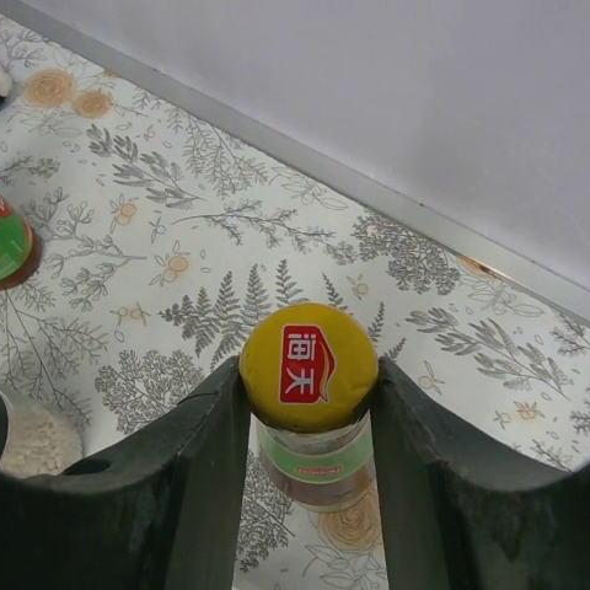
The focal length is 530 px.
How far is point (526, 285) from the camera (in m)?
0.36
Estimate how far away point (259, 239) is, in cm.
36.7
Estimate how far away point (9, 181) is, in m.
0.38
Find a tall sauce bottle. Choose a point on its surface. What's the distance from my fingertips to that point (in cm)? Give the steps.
Where the fingertips would meet: pixel (310, 367), depth ~ 14.9 cm
Tall sauce bottle: pixel (306, 357), depth ~ 12.3 cm
Forward = object depth - fingertip depth = 12.3 - 14.9 = -2.6 cm
Right of the fingertips ~ -0.1 cm
Down from the fingertips ~ -0.5 cm
Total distance = sqrt(forward**2 + right**2 + down**2) = sqrt((-2.6)**2 + (-0.1)**2 + (-0.5)**2) = 2.6 cm
